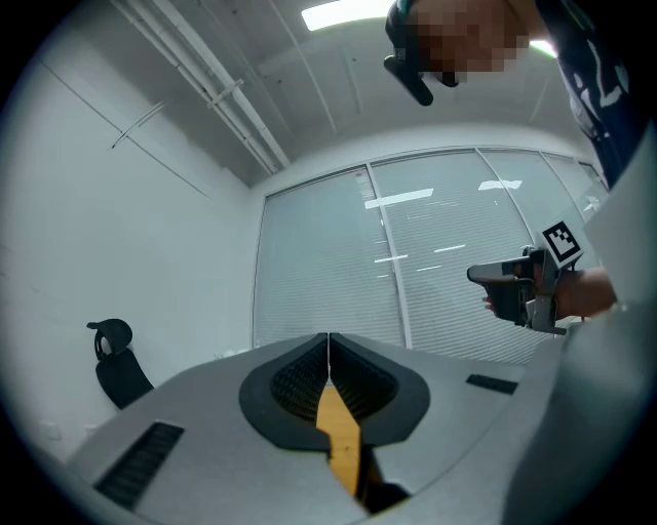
sensor-to-spot at pixel (x=350, y=253) distance = 103.7cm
nearest pick (the spot at pixel (x=183, y=246), the spot at pixel (x=203, y=239)) = the spot at pixel (x=183, y=246)
the spot at pixel (x=290, y=227) depth estimate = 128.2cm
nearer to lens (the spot at pixel (x=322, y=275) / the spot at pixel (x=245, y=192)) = the spot at pixel (x=322, y=275)
